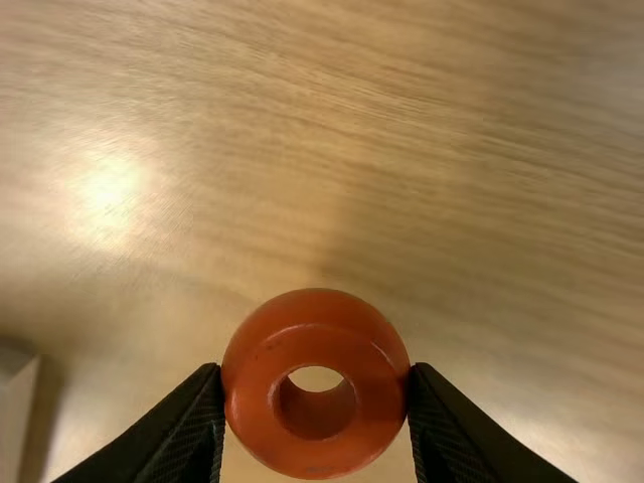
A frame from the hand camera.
> Estimate depth: the surface at (593, 395).
a: 0.16 m
b: 0.08 m
c: 0.11 m
d: 0.05 m
a: 0.16 m
> Order the surface at (612, 328) and the surface at (518, 142) by distance to the camera: which is closest?
a: the surface at (612, 328)
b: the surface at (518, 142)
b: the surface at (518, 142)
> Depth reading at the surface at (18, 393)?
a: 0.13 m
b: 0.09 m
c: 0.06 m
a: 0.13 m
> What's the 3D distance the surface at (518, 142) to the surface at (623, 328)?
a: 0.03 m
b: 0.01 m
c: 0.09 m
d: 0.05 m
c: 0.09 m
> depth of the surface at (228, 140)
a: 1.30 m
b: 0.60 m
c: 0.12 m
d: 0.27 m
c: 0.12 m
> Where along the depth axis is the surface at (623, 328), counting from the camera?
a: 0.32 m
b: 0.15 m
b: 0.15 m
